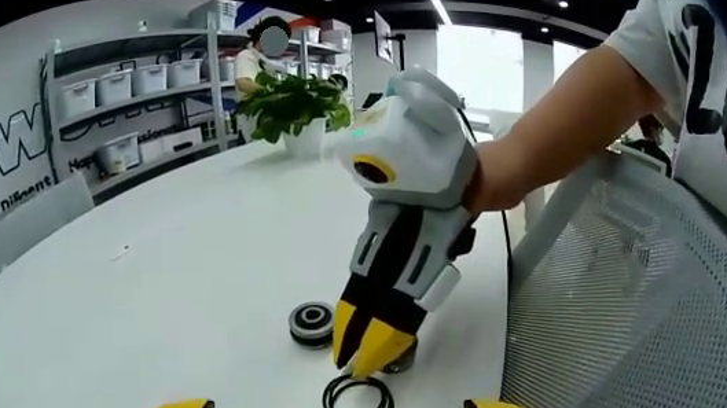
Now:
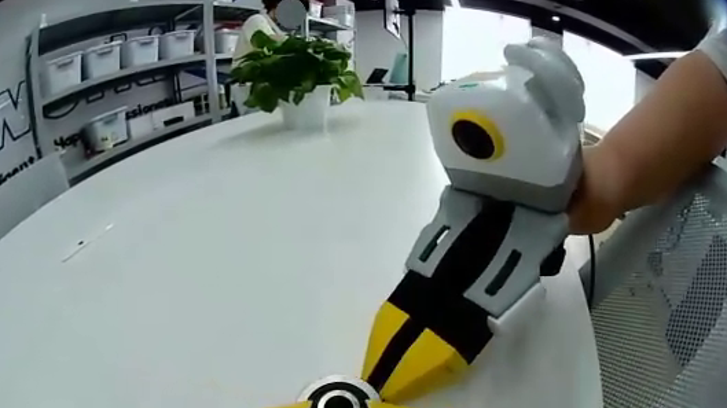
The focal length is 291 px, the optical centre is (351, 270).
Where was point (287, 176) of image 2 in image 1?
[289, 198]
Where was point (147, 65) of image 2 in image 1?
[157, 93]
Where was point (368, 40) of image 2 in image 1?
[364, 64]
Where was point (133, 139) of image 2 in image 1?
[145, 163]
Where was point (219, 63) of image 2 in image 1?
[223, 90]
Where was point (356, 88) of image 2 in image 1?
[345, 121]
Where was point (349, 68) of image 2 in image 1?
[342, 99]
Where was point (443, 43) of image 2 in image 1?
[438, 61]
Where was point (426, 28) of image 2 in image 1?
[421, 47]
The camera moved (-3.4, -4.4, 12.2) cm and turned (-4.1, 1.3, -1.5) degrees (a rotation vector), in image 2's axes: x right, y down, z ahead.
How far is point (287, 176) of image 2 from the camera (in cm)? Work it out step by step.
Match in image 1: (289, 198)
Lens distortion: small
Without the rotation = (289, 198) rotated by (4.1, -1.3, 1.5) degrees = (283, 173)
Parallax in x = 283 − 287 = -4 px, too small to triangulate
Depth ≈ 41.6 cm
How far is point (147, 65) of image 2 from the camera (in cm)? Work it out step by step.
Match in image 1: (157, 93)
Lens distortion: too large to triangulate
Depth ≈ 126.4 cm
